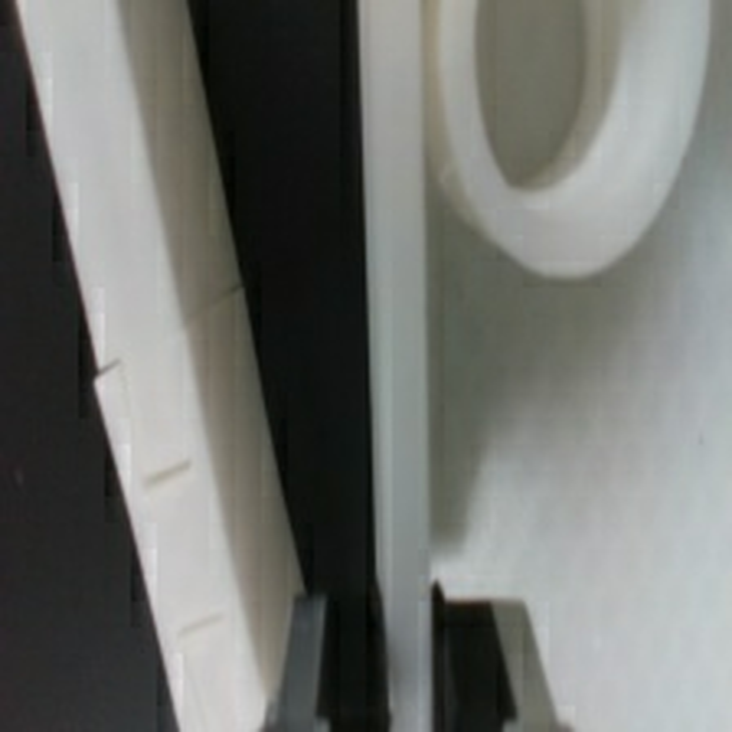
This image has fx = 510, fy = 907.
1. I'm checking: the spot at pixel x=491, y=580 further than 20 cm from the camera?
No.
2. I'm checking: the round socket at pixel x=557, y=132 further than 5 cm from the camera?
Yes.
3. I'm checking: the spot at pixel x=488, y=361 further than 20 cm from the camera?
No.
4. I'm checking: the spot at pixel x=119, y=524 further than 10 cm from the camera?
Yes.
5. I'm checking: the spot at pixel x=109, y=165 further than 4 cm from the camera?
Yes.
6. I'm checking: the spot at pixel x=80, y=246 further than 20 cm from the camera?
No.
